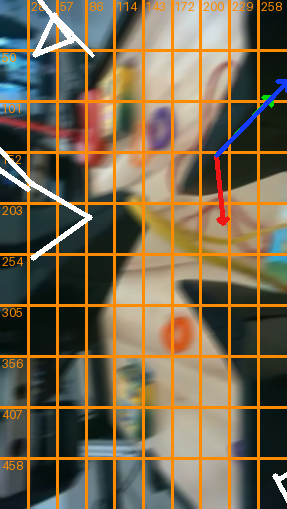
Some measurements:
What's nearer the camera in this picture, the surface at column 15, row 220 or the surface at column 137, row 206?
the surface at column 137, row 206
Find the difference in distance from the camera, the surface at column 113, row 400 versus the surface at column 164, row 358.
17.4 cm
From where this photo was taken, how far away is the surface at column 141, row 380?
42.9 cm
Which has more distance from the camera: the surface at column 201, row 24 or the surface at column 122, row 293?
the surface at column 122, row 293
